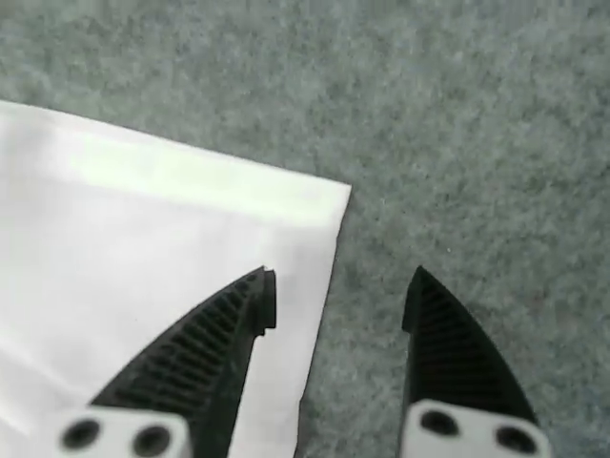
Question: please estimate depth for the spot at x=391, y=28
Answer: I'd estimate 4.7 in.

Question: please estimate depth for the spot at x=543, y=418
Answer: I'd estimate 5.8 in.

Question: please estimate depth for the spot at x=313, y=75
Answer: I'd estimate 4.8 in.

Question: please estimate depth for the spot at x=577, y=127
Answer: I'd estimate 4.9 in.

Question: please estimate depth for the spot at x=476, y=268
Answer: I'd estimate 5.3 in.

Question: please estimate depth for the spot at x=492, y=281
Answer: I'd estimate 5.3 in.

